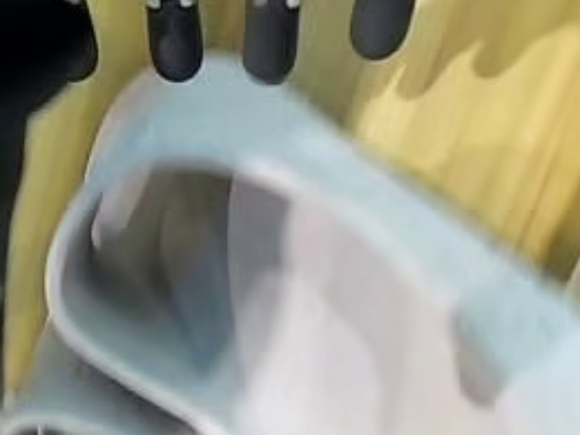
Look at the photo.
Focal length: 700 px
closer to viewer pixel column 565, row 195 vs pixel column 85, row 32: Pixel column 85, row 32.
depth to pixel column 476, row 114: 8 in.
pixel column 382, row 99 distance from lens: 9 in.
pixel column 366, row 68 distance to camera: 9 in.
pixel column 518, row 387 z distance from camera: 7 in.
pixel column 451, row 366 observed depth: 8 in.
